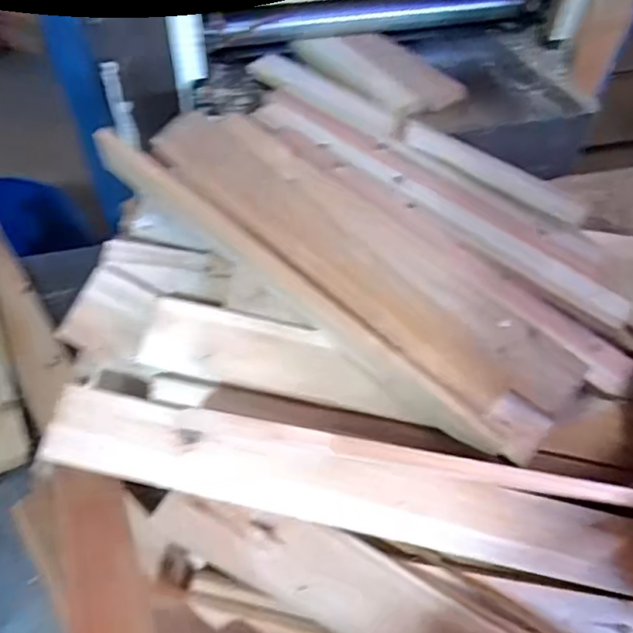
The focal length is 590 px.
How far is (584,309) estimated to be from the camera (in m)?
0.616

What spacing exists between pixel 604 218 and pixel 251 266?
776mm

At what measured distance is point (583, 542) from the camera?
55.5 centimetres

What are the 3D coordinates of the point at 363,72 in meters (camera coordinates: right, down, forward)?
(0.066, -0.345, 0.833)

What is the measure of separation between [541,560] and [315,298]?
325 mm

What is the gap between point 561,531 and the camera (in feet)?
1.822

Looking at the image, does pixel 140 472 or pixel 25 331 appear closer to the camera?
pixel 140 472

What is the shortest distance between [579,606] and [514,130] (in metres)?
0.594

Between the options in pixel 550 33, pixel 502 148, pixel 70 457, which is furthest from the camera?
pixel 550 33

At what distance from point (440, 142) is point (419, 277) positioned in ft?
0.790

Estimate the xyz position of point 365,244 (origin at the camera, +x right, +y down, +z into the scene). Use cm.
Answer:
(5.2, -7.6, 62.1)

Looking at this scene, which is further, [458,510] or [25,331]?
[25,331]

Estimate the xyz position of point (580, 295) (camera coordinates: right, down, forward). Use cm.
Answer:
(28.0, -2.3, 62.4)

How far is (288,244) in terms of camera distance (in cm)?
59.1

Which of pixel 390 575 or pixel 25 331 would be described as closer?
pixel 390 575

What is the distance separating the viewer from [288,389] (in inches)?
22.58

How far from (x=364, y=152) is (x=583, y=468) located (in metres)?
0.433

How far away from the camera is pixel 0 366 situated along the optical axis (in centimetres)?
80.4

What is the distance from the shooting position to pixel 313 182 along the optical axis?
2.111ft

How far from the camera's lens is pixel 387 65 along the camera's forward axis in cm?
84.2

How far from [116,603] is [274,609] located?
0.129 meters

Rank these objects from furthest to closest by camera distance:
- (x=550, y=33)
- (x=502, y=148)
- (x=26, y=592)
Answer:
(x=550, y=33)
(x=502, y=148)
(x=26, y=592)

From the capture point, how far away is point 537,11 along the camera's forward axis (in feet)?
2.999
